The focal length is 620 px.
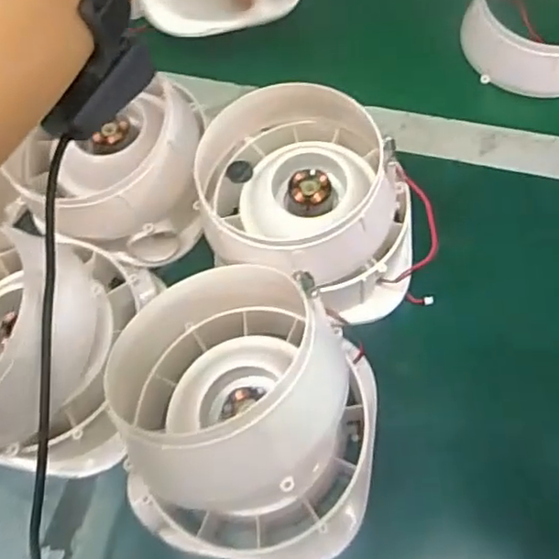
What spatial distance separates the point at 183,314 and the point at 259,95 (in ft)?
0.479

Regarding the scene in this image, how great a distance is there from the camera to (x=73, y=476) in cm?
40.2

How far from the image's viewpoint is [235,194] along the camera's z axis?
1.359 feet

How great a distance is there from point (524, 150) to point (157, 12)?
31.5 cm

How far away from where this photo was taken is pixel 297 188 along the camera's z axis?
391 mm

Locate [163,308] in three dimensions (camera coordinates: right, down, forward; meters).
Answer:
(-0.068, 0.014, 0.373)

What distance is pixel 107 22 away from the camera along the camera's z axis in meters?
0.295

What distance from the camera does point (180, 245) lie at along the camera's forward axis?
0.447m

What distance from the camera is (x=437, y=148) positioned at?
1.530 feet

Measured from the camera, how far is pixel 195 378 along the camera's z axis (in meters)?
0.360

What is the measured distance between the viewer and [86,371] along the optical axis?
0.366 metres

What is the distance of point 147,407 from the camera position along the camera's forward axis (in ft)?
1.195

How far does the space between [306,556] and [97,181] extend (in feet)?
0.875

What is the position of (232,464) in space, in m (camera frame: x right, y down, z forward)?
(-0.021, 0.084, 0.306)

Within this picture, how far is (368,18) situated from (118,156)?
648 millimetres

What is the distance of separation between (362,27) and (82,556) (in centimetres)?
81.7

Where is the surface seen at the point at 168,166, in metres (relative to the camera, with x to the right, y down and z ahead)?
(-0.070, -0.074, 0.390)

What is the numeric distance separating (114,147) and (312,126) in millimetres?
138
